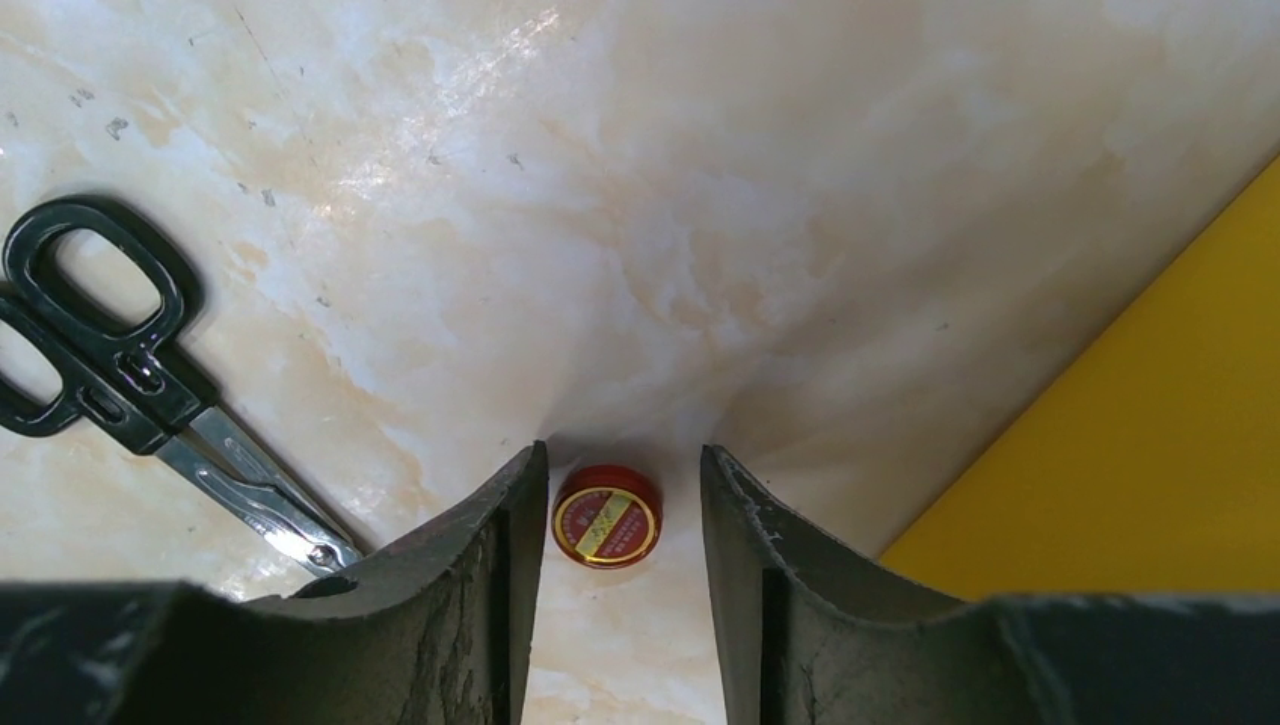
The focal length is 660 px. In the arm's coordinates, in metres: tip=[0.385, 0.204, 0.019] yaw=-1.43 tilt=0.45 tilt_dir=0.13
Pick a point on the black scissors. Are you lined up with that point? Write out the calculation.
Black scissors: pixel (135, 385)
Going straight down, the gripper lands at: (623, 456)
Gap right in the image ≈ -0.105 m
Gap up in the image ≈ 0.018 m
Image right, in the arm's axes = (cos(yaw), sin(yaw)) = (cos(-1.43), sin(-1.43)) = (0.140, -0.990)
Image up, in the arm's axes = (-sin(yaw), cos(yaw)) = (0.990, 0.140)
Move = gap right × image right + gap up × image up = -0.105 × (0.140, -0.990) + 0.018 × (0.990, 0.140) = (0.003, 0.106) m
New position = tip + move = (0.385, 0.204) + (0.003, 0.106) = (0.388, 0.310) m
Distance to move = √(0.003² + 0.106²) = 0.106 m
Lined up (within 0.02 m)? 0.106 ≥ 0.02, so no
